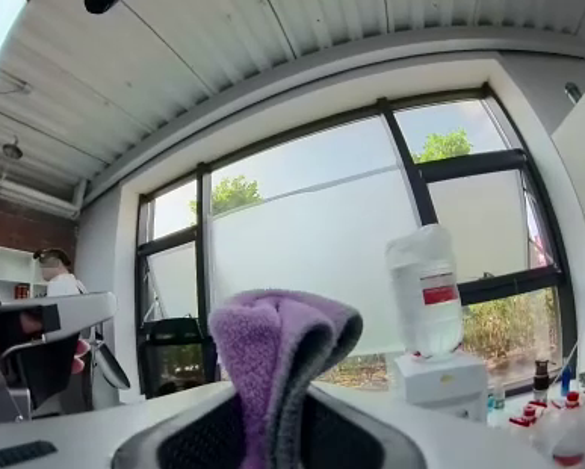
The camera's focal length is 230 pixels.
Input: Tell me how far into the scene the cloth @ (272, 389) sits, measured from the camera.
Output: 8 cm.
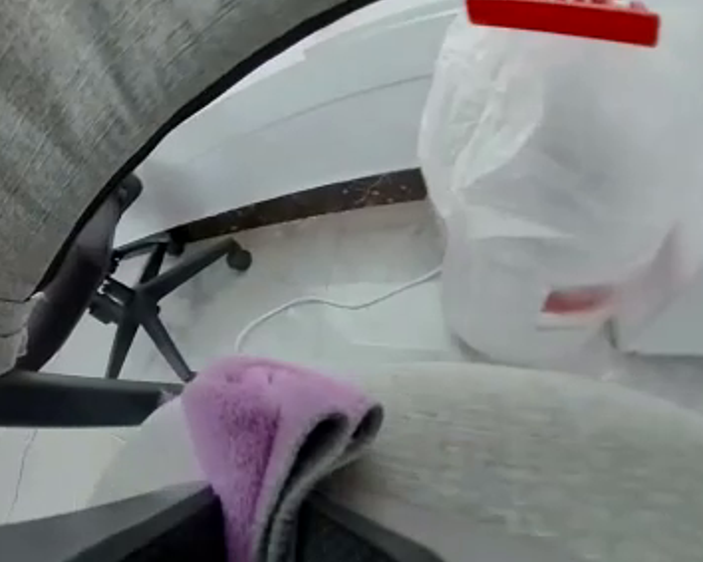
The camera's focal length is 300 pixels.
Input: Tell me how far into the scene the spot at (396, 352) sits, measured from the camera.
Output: 59 cm.
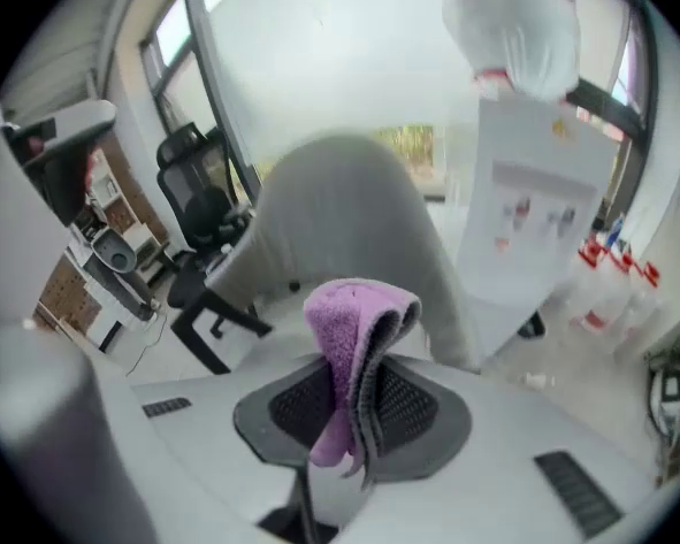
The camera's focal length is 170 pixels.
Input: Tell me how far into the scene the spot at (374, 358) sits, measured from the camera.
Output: 9 cm.
